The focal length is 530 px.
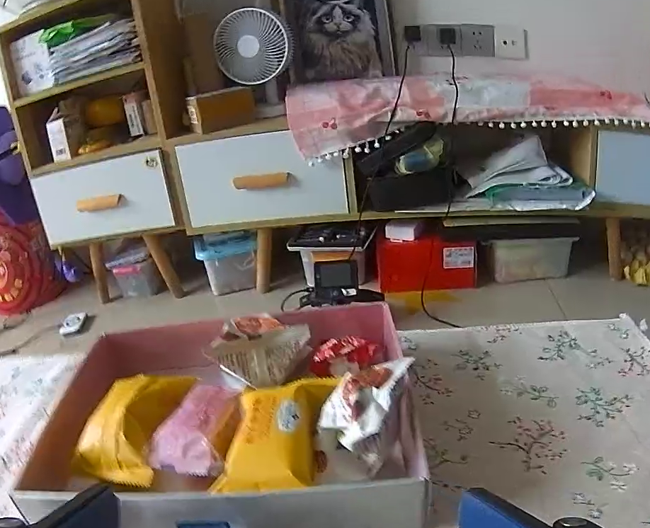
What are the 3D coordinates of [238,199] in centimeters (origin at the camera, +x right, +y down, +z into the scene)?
(-19.0, -14.7, 116.1)

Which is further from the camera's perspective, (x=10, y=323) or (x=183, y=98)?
(x=10, y=323)

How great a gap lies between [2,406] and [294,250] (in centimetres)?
93.5

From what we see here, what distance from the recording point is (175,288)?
130.7 cm

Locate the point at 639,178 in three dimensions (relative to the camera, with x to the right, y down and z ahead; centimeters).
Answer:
(70.8, -22.5, 103.5)

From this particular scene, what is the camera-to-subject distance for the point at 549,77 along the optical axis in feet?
3.94

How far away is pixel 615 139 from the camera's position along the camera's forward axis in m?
1.01

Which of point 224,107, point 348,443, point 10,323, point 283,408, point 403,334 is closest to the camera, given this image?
point 348,443

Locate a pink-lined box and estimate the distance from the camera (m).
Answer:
(220, 512), 0.257 m

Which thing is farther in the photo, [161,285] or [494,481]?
[161,285]

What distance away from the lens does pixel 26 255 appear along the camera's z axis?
1341mm

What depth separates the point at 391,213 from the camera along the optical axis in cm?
114.1

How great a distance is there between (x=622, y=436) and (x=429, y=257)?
867 mm

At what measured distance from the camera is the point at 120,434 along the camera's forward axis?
0.31 m

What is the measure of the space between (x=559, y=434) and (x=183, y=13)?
4.025 ft

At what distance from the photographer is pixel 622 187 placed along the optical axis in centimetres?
105.2

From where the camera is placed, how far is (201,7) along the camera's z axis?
1186 mm

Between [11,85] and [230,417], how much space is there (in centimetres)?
116.2
